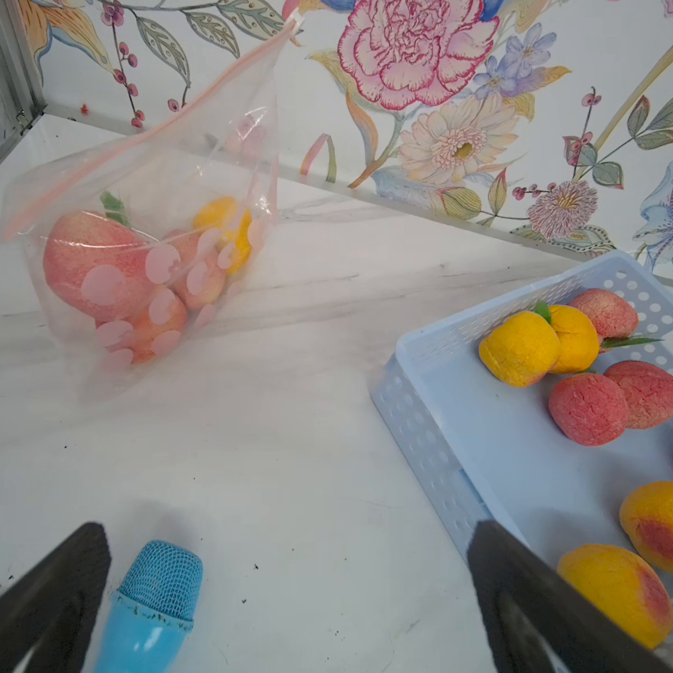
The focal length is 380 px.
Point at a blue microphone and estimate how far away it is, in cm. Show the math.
Location: (158, 585)
Edge pixels: (111, 604), (193, 625)
Size in pixels = √((193 - 111)² + (625 - 604)²) = 85 px
True size ≈ 4.5 cm
Distance from the camera = focal length × true size / size in pixels = 380 × 4.5 / 85 = 20.1 cm
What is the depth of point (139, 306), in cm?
24.7
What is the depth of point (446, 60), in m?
0.402
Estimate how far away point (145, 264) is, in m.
0.230
